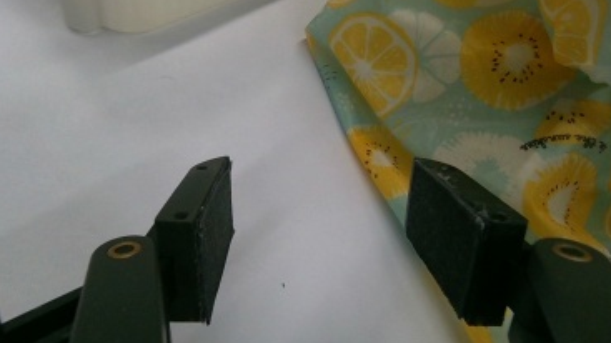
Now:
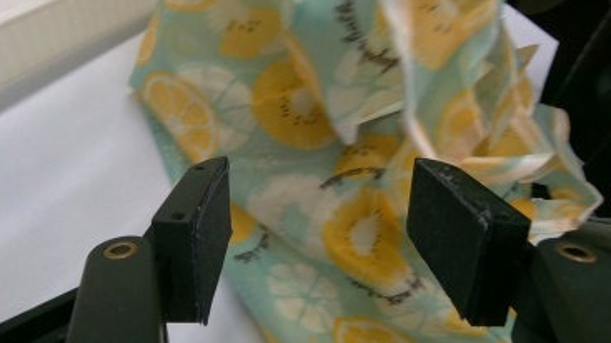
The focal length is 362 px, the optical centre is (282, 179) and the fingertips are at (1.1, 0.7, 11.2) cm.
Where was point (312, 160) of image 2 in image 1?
[510, 121]
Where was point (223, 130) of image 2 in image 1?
[421, 79]
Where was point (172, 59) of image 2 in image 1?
out of view
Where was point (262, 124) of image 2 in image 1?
[465, 76]
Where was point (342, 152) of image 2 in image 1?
[545, 116]
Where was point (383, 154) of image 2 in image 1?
[594, 123]
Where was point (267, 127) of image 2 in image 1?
[469, 80]
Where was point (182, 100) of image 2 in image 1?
[382, 44]
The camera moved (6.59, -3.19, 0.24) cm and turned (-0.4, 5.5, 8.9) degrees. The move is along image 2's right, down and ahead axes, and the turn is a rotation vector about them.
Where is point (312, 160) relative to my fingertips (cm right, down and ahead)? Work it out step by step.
Match in image 1: (510, 121)
Lens distortion: small
Corrected for the turn = (510, 121) rotated by (0.4, -5.5, -8.9) degrees = (453, 91)
Disparity in x = 453 - 312 = 141 px
Pixels from centre = 453 - 282 = 171 px
Depth = (focal length * move right - pixels from centre * move ahead) / disparity = (362 * 6.59 - 171 * 0.24) / 141 = (2385.58 - 41.04) / 141 = 2344.54 / 141 = 16.6 cm
Right of the camera = (x - centre x) * depth / focal length = (312 - 282) * 16.6 / 362 = 1.4 cm
Down from the camera = (y - centre y) * depth / focal length = (160 - 179) * 16.6 / 362 = -0.9 cm
Offset = (right, down, depth) - fingertips = (1.4, -0.9, 16.6) - (1.1, 0.7, 11.2) = (0.3, -1.6, 5.4) cm
Would closing now pinch that exact spot? no
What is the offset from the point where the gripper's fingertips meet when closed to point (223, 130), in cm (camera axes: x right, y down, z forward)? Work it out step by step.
Match in image 1: (421, 79)
Lens distortion: small
Corrected for the turn = (421, 79) rotated by (0.4, -5.5, -8.9) degrees = (366, 62)
Disparity in x = 366 - 223 = 143 px
Pixels from centre = 366 - 282 = 84 px
Depth = (focal length * move right - pixels from centre * move ahead) / disparity = (362 * 6.59 - 84 * 0.24) / 143 = (2385.58 - 20.16) / 143 = 2365.42 / 143 = 16.5 cm
Right of the camera = (x - centre x) * depth / focal length = (223 - 282) * 16.5 / 362 = -2.7 cm
Down from the camera = (y - centre y) * depth / focal length = (130 - 179) * 16.5 / 362 = -2.2 cm
Offset = (right, down, depth) - fingertips = (-2.7, -2.2, 16.5) - (1.1, 0.7, 11.2) = (-3.8, -2.9, 5.3) cm
Would closing now pinch that exact spot? no
